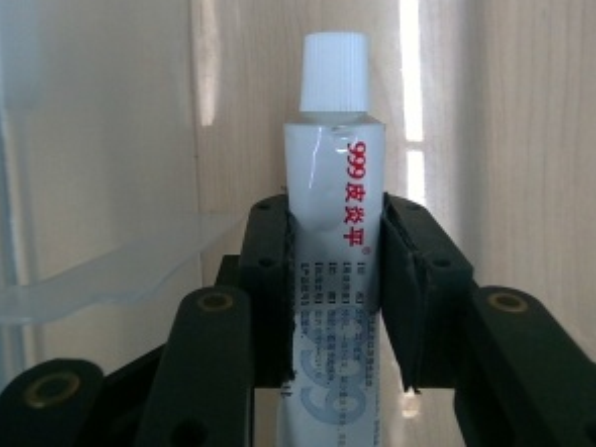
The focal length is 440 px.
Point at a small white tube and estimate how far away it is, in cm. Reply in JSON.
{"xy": [334, 140], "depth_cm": 8.9}
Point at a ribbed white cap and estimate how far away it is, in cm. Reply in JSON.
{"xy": [334, 49], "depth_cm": 9.4}
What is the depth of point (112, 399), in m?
0.062
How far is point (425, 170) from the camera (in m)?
0.146
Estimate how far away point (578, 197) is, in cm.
14.5
